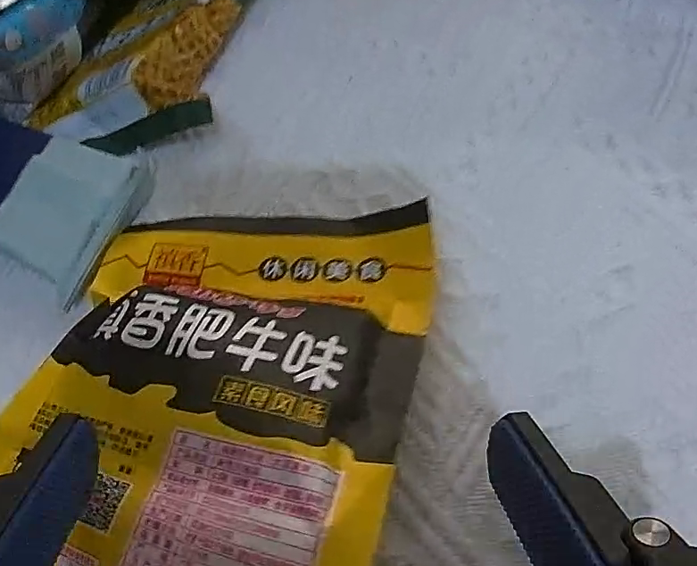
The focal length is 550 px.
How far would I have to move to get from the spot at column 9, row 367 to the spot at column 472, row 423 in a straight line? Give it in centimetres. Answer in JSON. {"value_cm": 14.8}
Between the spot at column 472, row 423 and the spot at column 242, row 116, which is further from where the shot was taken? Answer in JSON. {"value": "spot at column 242, row 116"}
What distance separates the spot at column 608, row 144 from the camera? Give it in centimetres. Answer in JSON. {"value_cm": 17.2}
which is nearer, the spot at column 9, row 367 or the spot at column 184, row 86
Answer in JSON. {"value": "spot at column 9, row 367"}
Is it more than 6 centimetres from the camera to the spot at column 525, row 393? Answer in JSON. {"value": true}
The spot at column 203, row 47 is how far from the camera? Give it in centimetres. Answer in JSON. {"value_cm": 21.9}
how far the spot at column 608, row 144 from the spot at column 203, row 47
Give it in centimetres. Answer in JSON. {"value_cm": 17.0}
